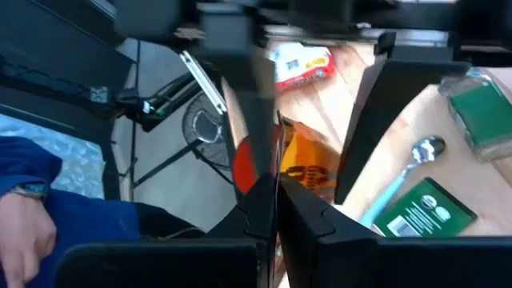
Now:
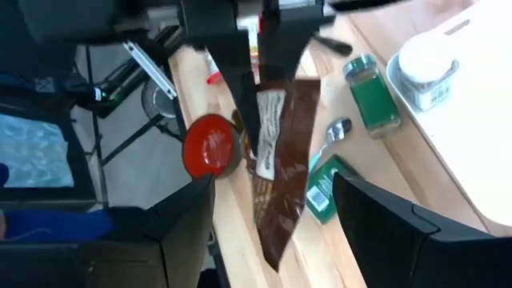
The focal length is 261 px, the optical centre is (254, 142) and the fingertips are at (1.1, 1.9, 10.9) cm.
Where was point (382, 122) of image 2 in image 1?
[502, 136]
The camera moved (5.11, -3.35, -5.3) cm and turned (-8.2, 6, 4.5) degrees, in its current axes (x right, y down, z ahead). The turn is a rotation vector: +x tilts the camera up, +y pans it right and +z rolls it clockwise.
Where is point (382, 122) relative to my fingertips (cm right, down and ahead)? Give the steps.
Same point in image 1: (502, 136)
Lens distortion: small
With the camera's turn undone = (502, 136) rotated by (8.2, -6, -4.5) degrees = (456, 83)
Parallax in x = 456 - 382 = 74 px
Pixels from centre = 456 - 254 = 202 px
Depth = (focal length * move right - pixels from centre * move ahead) / parallax = (261 * 5.11 - 202 * (-5.3)) / 74 = (1333.71 - (-1070.6)) / 74 = 2404.31 / 74 = 32.5 cm
Right of the camera = (x - centre x) * depth / focal length = (382 - 254) * 32.5 / 261 = 15.9 cm
Down from the camera = (y - centre y) * depth / focal length = (122 - 142) * 32.5 / 261 = -2.5 cm
Offset = (right, down, depth) - fingertips = (15.9, -2.5, 32.5) - (1.1, 1.9, 10.9) = (14.8, -4.4, 21.6) cm
Would closing now pinch that exact spot? no
